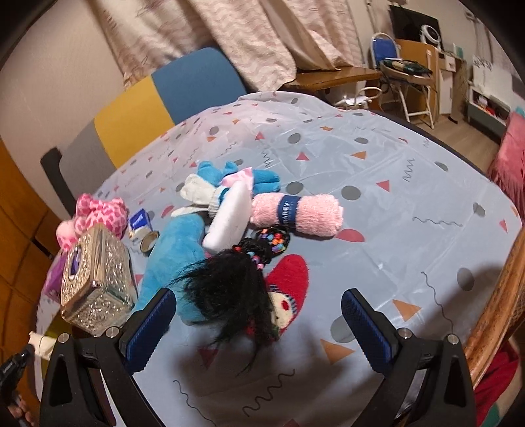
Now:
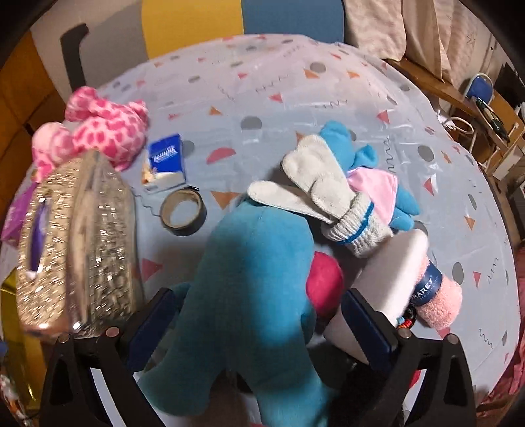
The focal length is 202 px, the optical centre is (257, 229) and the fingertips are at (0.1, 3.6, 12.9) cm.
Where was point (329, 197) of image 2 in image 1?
[200, 196]
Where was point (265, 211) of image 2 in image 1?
[176, 218]
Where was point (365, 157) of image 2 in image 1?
[227, 169]
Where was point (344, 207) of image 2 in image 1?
[210, 197]
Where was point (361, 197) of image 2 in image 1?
[217, 188]
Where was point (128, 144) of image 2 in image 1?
[117, 221]
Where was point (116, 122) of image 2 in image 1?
[107, 210]
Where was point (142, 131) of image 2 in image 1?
[123, 214]
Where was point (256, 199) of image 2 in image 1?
[172, 216]
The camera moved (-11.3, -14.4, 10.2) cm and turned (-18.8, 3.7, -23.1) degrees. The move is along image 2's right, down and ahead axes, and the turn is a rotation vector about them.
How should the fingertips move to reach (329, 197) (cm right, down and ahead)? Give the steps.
Match in image 1: (200, 196)
Lens distortion: small
With the camera's turn undone = (200, 196) rotated by (18.8, -3.7, 23.1) degrees = (212, 94)
Shift in x = 212 − 329 = -117 px
Pixels from centre = 212 − 257 = -45 px
Depth = (focal length × move right − pixels from centre × move ahead) / shift = (202 × (-11.3) − (-45) × 10.2) / (-117) = (-2282.6 − (-459)) / (-117) = -1823.6 / (-117) = 15.6 cm
Right of the camera ≈ 5.8 cm
Down from the camera ≈ -2.6 cm
Offset = (right, down, depth) − fingertips = (5.8, -2.6, 15.6) − (0.1, 3.6, 12.9) = (5.7, -6.2, 2.7) cm
Is that point where the fingertips would close? no
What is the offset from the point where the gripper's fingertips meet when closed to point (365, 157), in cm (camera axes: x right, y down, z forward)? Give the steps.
Match in image 1: (227, 169)
Lens distortion: too large to triangulate
Depth by eye ≈ 17.2 cm
Right of the camera ≈ 10.7 cm
Down from the camera ≈ -7.1 cm
Offset = (right, down, depth) − fingertips = (10.7, -7.1, 17.2) − (0.1, 3.6, 12.9) = (10.6, -10.7, 4.3) cm
Is that point where the fingertips would close? no
